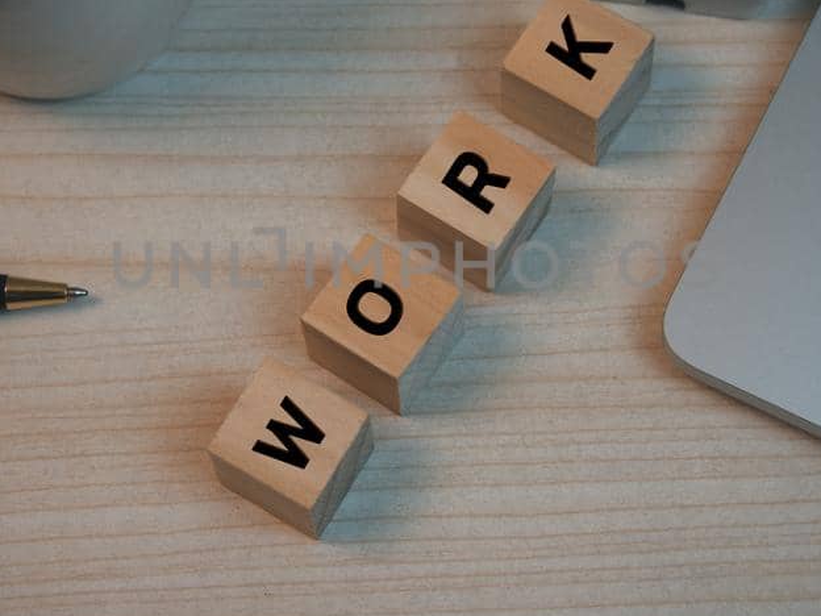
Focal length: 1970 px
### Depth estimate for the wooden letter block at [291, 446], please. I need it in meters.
0.362 meters.

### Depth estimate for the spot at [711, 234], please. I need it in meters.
0.379 meters.

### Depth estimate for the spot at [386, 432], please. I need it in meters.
0.380 meters.

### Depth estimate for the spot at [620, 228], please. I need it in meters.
0.392 meters.

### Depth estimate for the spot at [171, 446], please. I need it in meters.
0.380 meters.

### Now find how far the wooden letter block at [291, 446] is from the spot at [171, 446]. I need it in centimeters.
3.0 centimeters.

